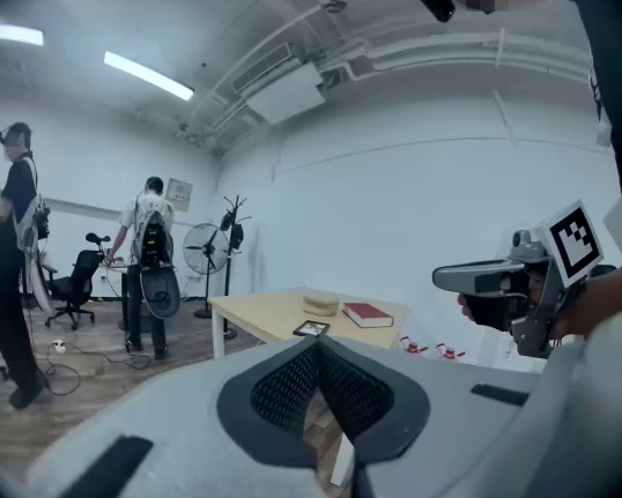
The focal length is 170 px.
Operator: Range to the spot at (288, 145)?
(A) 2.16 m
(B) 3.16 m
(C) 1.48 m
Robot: A
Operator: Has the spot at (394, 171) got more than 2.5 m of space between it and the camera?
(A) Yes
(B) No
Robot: B
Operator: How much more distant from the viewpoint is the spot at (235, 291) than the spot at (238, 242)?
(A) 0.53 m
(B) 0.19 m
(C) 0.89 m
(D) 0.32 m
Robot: A
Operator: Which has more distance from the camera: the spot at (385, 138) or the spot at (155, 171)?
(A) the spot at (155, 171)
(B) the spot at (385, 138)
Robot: A
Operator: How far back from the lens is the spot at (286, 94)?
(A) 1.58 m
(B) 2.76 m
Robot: A
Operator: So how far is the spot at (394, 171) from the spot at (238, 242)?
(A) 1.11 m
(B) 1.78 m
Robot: B
